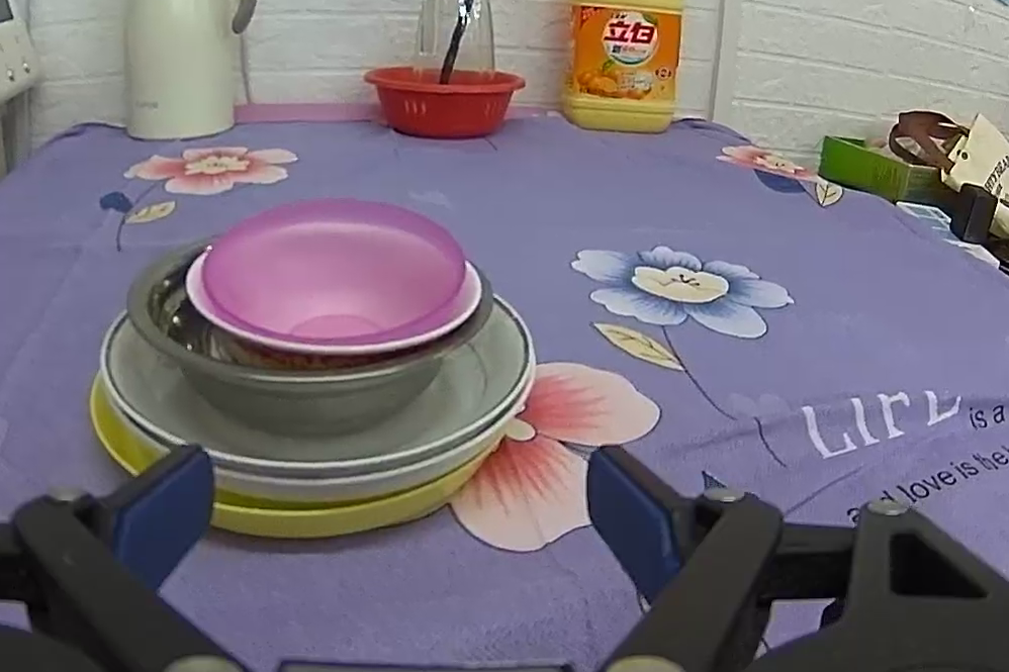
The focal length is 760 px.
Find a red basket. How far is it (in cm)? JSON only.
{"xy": [418, 106], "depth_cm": 80.8}
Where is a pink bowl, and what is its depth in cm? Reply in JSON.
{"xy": [311, 271], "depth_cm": 31.8}
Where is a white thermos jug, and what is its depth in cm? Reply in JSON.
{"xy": [182, 33], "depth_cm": 77.1}
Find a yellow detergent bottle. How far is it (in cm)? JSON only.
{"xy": [626, 15], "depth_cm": 86.7}
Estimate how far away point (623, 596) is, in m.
0.225
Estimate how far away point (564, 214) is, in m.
0.594
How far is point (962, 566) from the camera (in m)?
0.070
